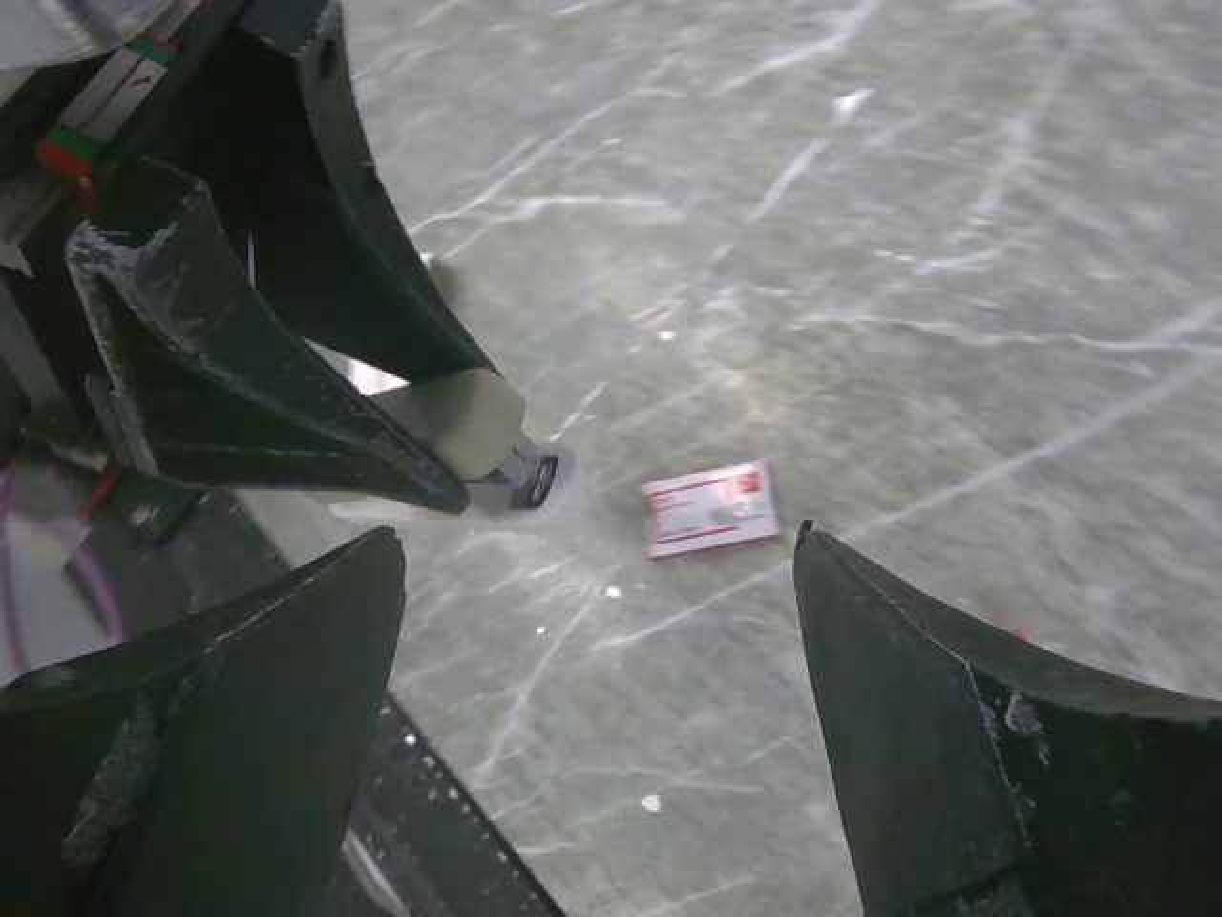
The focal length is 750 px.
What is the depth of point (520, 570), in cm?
41.6
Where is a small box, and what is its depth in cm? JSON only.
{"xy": [715, 507], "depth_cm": 38.1}
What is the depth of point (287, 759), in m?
0.098
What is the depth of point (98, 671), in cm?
7.8
